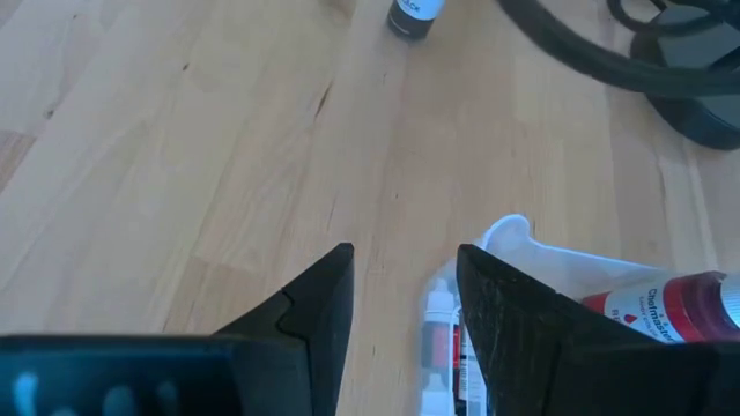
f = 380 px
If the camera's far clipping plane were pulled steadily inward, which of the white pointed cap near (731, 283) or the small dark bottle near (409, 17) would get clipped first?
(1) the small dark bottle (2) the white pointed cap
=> (1) the small dark bottle
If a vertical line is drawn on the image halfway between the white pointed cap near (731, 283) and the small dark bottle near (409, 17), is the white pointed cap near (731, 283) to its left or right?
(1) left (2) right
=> (2) right
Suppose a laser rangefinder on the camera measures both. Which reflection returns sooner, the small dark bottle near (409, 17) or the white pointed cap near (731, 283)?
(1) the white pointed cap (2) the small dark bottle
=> (1) the white pointed cap
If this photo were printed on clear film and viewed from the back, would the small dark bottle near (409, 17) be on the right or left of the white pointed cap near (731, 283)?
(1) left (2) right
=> (2) right
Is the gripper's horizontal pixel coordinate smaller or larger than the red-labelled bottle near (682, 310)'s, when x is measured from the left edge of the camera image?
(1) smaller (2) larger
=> (1) smaller
